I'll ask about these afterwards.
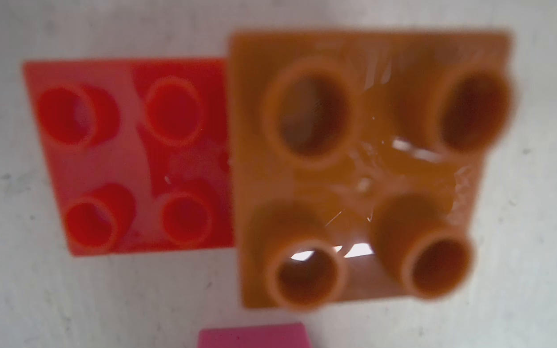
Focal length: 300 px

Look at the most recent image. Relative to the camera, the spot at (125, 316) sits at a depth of 7.7 cm.
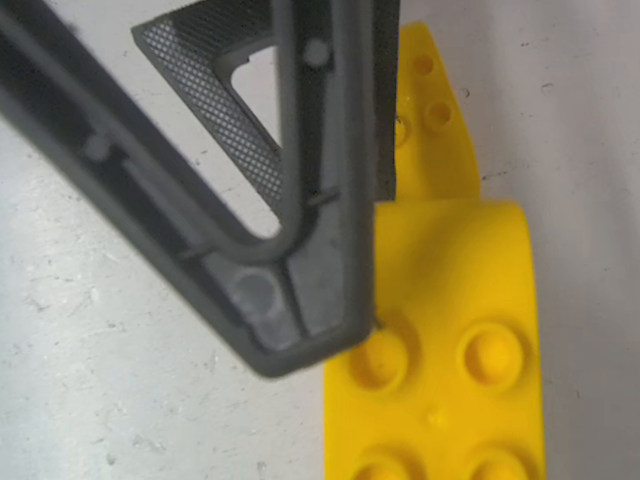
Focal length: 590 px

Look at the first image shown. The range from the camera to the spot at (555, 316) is 10.4 cm.
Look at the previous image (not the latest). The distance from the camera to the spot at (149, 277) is 7.7 cm.
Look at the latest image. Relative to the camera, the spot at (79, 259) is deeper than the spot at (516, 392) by 11.4 cm.
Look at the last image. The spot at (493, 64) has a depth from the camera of 20.3 cm.
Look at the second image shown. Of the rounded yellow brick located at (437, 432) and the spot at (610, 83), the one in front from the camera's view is the rounded yellow brick located at (437, 432).
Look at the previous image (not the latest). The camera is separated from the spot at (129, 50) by 6.6 cm.
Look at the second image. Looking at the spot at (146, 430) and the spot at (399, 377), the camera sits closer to the spot at (399, 377).
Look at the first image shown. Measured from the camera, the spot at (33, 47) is 6.2 cm away.
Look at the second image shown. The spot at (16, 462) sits 18.6 cm from the camera.
